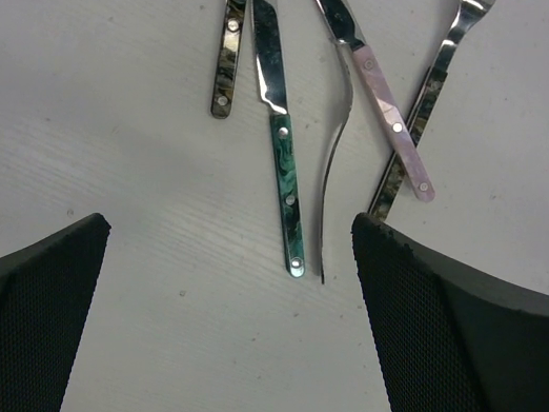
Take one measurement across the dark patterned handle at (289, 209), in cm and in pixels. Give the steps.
Real size ≈ 11.4 cm
Edge pixels: (279, 115), (297, 276)
Size in pixels = √((297 − 279)² + (276 − 115)²) = 162 px
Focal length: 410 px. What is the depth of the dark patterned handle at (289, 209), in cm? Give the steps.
Depth = focal length × real size ÷ size in pixels = 410 × 11.4 ÷ 162 = 28.9 cm
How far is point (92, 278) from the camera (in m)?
0.140
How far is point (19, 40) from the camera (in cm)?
24.0
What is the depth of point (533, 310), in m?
0.064
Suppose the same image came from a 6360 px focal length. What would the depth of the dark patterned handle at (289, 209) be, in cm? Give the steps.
Depth = focal length × real size ÷ size in pixels = 6360 × 11.4 ÷ 162 = 447.6 cm
